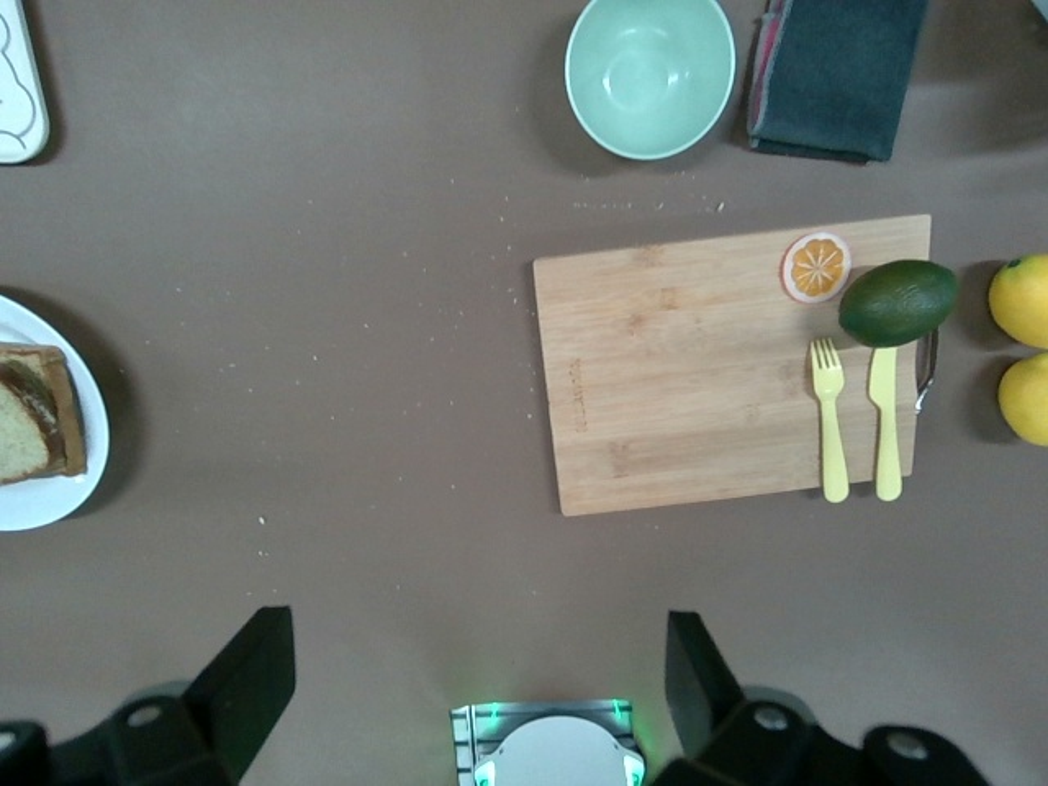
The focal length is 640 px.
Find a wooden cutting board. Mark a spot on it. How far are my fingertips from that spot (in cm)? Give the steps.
Where the fingertips would meet: pixel (486, 626), depth ≈ 16.4 cm
Wooden cutting board: pixel (675, 343), depth ≈ 54.0 cm
Ahead = object depth − fingertip depth = 54.0 − 16.4 = 37.6 cm
Right of the fingertips ≈ 13.6 cm
Down from the fingertips ≈ -10.5 cm
Distance = √(ahead² + right² + down²) = √(37.6² + 13.6² + (-10.5)²) = 41.3 cm
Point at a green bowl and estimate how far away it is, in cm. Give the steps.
Pixel: (649, 64)
Opposite edges: (565, 80), (732, 80)
Size in the image = 732 − 565 = 167 px
Real size ≈ 11.9 cm
Distance = focal length × real size / size in the image = 640 × 11.9 / 167 = 45.6 cm
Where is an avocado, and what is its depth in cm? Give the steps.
Pixel: (901, 298)
Opposite edges: (898, 261), (898, 344)
Size in the image = 344 − 261 = 83 px
Real size ≈ 6.4 cm
Distance = focal length × real size / size in the image = 640 × 6.4 / 83 = 49.3 cm
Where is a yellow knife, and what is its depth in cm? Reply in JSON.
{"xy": [881, 367], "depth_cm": 54.5}
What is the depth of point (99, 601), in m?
0.635
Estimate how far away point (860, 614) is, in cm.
64.5
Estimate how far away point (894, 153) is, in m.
0.509
